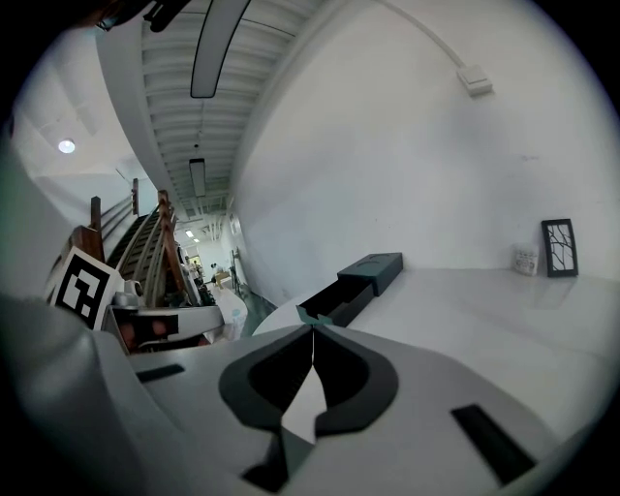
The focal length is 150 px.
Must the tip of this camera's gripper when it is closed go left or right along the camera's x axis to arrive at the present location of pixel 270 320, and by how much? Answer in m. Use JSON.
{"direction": "left", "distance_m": 0.122}

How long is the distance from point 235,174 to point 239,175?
10.00 inches

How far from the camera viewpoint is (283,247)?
50.26 inches

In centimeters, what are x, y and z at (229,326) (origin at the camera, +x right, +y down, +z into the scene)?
(-9.7, 9.0, 14.7)

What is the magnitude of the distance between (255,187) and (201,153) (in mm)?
1180

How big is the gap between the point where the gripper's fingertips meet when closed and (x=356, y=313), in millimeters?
278

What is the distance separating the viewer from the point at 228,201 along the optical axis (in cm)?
277.8

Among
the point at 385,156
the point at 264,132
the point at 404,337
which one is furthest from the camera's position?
the point at 264,132

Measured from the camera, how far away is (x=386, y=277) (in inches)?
16.56

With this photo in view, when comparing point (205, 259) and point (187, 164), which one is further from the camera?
point (205, 259)

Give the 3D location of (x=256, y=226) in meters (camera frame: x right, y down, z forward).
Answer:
(-0.675, -0.288, 1.697)

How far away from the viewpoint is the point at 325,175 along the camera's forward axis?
710mm

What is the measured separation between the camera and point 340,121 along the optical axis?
543 millimetres

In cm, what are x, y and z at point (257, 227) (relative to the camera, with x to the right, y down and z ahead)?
(-65.2, -27.2, 167.1)

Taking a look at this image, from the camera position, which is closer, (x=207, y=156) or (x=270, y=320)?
(x=270, y=320)

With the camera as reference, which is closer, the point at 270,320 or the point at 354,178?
the point at 270,320

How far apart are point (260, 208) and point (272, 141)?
0.68m

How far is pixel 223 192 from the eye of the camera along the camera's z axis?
2.58 m

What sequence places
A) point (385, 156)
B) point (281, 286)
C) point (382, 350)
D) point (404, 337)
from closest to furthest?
point (382, 350) → point (404, 337) → point (385, 156) → point (281, 286)

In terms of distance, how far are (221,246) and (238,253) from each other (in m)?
0.98

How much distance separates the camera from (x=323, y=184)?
74.1 cm

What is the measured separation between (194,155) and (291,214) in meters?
1.93

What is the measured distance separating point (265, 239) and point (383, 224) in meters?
1.28

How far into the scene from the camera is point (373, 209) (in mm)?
569

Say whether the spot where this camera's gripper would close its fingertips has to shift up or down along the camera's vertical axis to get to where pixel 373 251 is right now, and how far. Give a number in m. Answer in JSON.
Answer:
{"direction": "up", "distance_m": 0.047}

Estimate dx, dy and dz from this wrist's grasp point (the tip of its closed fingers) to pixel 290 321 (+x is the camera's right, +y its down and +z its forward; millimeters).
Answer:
(-56, 152, 289)

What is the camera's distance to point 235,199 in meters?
2.20
